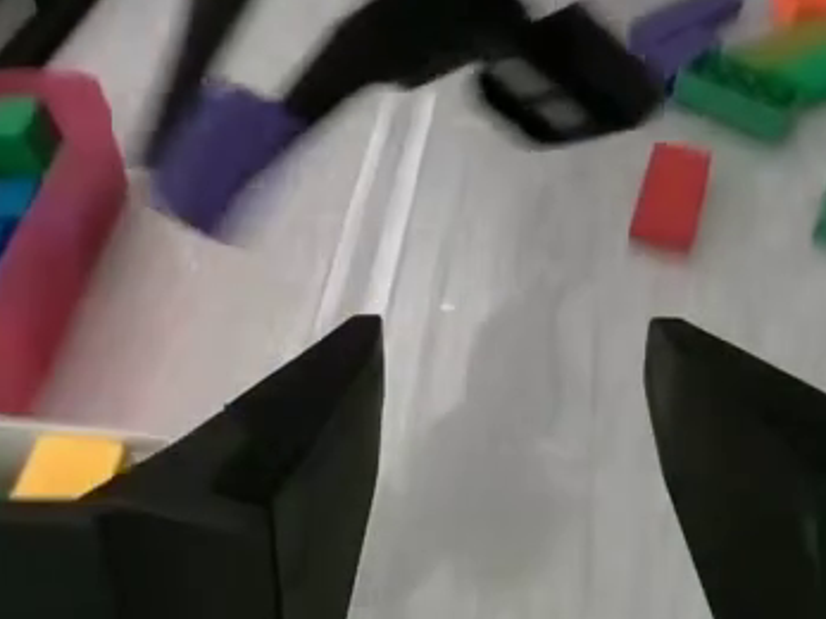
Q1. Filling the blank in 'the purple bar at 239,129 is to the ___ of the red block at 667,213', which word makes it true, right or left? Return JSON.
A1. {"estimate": "left"}

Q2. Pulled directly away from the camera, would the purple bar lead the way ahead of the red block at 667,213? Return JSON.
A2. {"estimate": "no"}

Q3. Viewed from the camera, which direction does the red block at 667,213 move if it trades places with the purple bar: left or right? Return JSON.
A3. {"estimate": "left"}

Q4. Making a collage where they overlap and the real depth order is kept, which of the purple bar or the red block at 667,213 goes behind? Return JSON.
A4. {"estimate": "the red block"}

